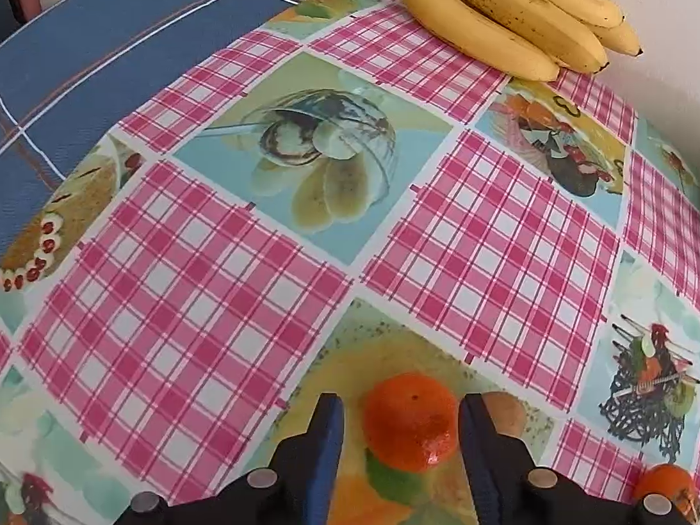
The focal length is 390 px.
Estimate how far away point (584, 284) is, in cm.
20.9
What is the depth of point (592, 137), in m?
0.267
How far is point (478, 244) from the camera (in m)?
0.198
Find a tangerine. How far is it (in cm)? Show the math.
Position in the image: (408, 412)
Edges: (410, 372), (410, 472)
Apparent span = 472 - 372 = 100 px
Actual span: about 3.7 cm
Depth = focal length * actual span / apparent span = 390 * 3.7 / 100 = 14.4 cm
